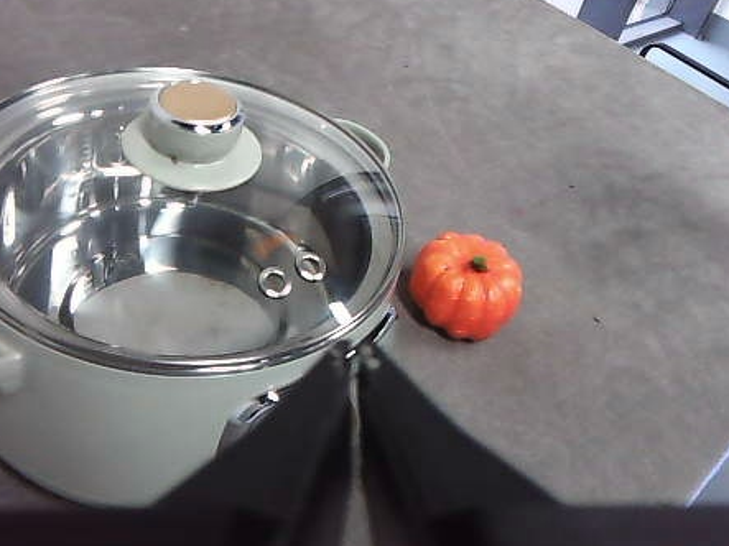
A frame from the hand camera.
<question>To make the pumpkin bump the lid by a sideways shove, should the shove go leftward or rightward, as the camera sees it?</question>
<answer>Leftward</answer>
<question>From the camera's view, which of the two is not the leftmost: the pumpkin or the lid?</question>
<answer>The pumpkin</answer>
